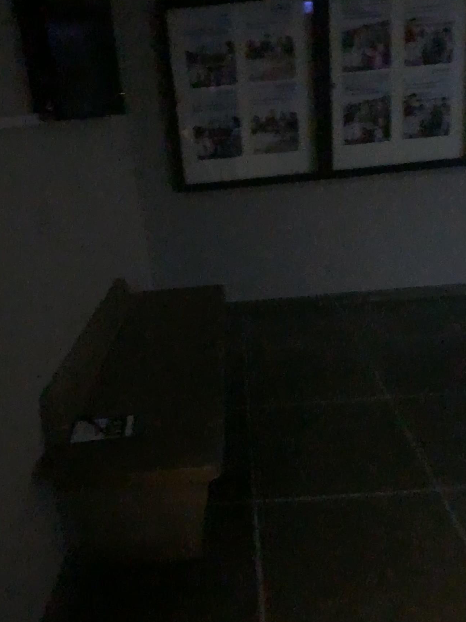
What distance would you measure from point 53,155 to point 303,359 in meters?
1.74

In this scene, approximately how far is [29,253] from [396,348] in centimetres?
216

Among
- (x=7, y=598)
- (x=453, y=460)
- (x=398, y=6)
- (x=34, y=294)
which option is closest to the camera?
(x=7, y=598)

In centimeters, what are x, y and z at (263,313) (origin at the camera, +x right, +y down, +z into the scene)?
(21, 2, 395)

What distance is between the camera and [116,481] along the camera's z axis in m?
1.66

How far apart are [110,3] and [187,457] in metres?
2.88

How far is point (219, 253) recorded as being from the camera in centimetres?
397

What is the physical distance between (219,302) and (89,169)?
2.98 ft

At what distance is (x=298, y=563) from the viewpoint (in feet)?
6.08

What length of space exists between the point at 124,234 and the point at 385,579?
7.62 ft

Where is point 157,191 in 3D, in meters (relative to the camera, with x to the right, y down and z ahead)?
(-0.50, -0.80, 3.81)

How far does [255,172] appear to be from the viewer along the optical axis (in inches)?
149

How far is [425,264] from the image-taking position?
401cm

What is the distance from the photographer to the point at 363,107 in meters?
3.66

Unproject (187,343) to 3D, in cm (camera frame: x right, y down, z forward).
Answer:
(-19, 14, 244)

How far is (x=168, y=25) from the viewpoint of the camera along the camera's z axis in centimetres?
345

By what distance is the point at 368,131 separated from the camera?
146 inches

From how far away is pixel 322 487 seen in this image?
2195 mm

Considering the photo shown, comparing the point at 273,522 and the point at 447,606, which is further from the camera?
the point at 273,522

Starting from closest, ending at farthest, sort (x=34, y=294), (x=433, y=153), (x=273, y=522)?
(x=34, y=294) → (x=273, y=522) → (x=433, y=153)

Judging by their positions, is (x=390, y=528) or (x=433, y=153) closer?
(x=390, y=528)

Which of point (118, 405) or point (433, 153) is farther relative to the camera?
point (433, 153)

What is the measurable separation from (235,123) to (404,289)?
1.63 meters
